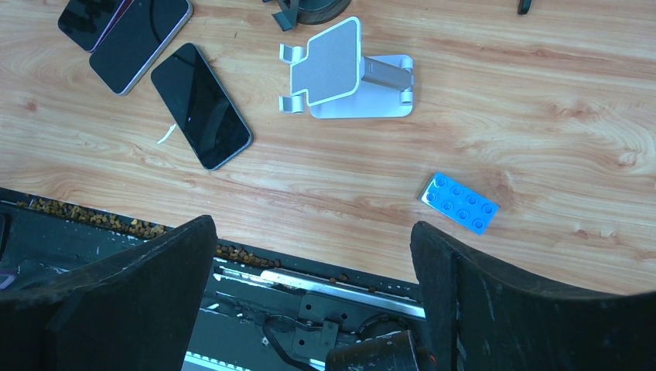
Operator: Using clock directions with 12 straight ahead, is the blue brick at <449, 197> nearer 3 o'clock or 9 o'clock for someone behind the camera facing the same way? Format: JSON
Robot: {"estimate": "3 o'clock"}
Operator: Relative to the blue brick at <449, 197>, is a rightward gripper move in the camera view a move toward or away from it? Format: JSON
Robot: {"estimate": "toward"}
